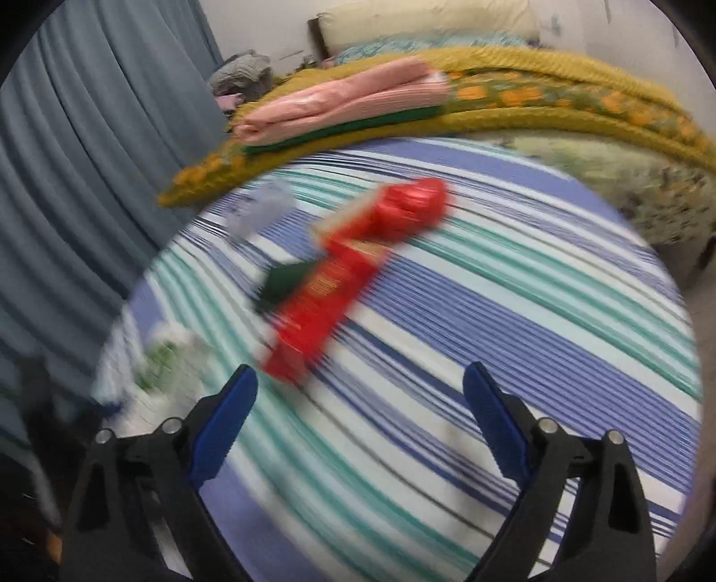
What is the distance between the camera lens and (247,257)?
11.24 inches

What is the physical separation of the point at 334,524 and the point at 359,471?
0.125 feet

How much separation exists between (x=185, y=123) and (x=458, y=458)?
6.162ft

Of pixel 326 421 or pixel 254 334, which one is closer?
pixel 326 421

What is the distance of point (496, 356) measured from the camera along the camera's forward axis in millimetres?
152

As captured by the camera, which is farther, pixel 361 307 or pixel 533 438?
pixel 361 307

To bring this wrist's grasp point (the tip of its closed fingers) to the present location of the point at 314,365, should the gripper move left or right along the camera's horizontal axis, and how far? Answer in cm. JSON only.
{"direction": "left", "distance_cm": 3.1}

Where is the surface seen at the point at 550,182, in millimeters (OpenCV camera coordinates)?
(212, -125, 229)

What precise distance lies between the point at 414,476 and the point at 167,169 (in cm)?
175.1

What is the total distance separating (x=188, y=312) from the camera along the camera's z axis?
26.3 centimetres

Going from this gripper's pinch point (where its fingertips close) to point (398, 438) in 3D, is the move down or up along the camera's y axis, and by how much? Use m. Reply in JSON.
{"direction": "down", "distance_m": 0.045}

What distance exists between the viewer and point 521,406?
0.08m

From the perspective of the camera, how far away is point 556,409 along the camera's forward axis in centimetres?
12.0

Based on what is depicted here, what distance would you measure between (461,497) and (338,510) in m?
0.07

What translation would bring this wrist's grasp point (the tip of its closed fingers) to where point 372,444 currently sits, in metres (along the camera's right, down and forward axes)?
(0.007, 0.050, 0.014)

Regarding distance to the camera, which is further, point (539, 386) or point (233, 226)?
point (233, 226)

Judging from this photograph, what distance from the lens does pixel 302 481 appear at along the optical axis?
5.42 inches

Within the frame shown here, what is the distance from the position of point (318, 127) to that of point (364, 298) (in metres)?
0.31

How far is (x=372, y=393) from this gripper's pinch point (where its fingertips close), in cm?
4.1

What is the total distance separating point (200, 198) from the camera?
46.2cm

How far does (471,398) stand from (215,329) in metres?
0.23

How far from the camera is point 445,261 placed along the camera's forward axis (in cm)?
20.7

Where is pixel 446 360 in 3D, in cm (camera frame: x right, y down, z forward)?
(5.5, 4.0, 16.2)

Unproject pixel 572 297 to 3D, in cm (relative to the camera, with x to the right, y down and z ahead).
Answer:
(15.5, 0.1, 15.5)

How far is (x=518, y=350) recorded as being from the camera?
150mm

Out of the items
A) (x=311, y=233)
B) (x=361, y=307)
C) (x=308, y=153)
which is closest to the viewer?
(x=361, y=307)

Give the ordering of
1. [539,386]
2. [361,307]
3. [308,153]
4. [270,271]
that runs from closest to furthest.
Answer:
[539,386] → [361,307] → [270,271] → [308,153]
